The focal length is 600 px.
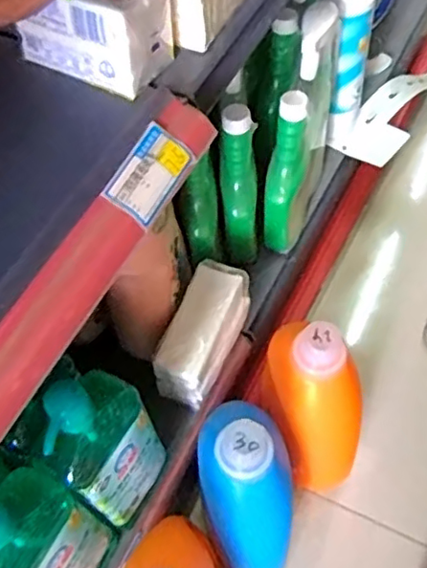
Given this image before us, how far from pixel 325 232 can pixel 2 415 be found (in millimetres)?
742

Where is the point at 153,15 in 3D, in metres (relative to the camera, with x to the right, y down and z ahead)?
(-0.043, -0.195, 0.440)

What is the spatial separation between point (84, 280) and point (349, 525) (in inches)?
23.17

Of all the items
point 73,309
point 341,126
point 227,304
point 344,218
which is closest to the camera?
point 73,309

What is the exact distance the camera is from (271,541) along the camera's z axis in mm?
625

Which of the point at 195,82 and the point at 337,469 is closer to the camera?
the point at 195,82

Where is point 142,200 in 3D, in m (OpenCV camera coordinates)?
(-0.050, -0.059, 0.424)

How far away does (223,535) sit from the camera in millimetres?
639

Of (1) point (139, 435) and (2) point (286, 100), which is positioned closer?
(1) point (139, 435)

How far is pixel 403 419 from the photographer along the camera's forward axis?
885 mm

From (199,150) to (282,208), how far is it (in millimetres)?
315

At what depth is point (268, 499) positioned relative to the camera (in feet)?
2.03

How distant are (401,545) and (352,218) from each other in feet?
1.78

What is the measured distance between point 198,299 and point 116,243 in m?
0.27

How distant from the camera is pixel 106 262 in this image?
16.03 inches

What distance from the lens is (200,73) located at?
1.599 ft

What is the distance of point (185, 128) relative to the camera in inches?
17.97

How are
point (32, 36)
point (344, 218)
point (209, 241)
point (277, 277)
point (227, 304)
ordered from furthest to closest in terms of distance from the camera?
1. point (344, 218)
2. point (277, 277)
3. point (209, 241)
4. point (227, 304)
5. point (32, 36)

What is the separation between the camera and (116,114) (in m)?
0.47

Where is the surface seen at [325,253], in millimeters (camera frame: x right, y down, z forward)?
(188, -51, 1015)

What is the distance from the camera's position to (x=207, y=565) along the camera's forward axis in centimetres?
58.3

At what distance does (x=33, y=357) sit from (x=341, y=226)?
769 mm

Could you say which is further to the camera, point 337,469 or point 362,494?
point 362,494
